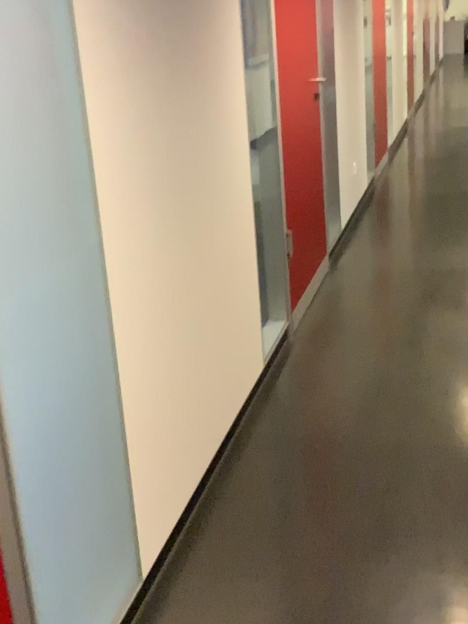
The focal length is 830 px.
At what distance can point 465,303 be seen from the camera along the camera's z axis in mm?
3968

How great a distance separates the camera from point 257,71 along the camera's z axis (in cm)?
336

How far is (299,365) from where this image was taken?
3431 millimetres

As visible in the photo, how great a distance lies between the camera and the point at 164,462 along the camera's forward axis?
229cm

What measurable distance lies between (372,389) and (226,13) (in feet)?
4.87

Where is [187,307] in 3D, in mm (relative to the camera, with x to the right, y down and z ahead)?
(-135, -14, 2405)

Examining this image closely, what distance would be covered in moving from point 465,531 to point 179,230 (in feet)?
3.74

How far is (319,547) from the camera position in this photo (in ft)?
7.58

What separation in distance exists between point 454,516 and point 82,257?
52.4 inches

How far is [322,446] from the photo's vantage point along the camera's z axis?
280cm

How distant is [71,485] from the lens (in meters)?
1.75

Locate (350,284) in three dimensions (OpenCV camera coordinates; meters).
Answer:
(0.61, -0.15, 4.36)

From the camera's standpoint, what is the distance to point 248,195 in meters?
3.11

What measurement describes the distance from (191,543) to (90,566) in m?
0.57

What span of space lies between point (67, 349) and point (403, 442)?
1444 mm

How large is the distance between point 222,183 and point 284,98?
117cm

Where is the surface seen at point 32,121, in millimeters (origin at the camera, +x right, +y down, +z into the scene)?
(-383, -360, 1548)

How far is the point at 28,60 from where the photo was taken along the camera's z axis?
1.52 meters
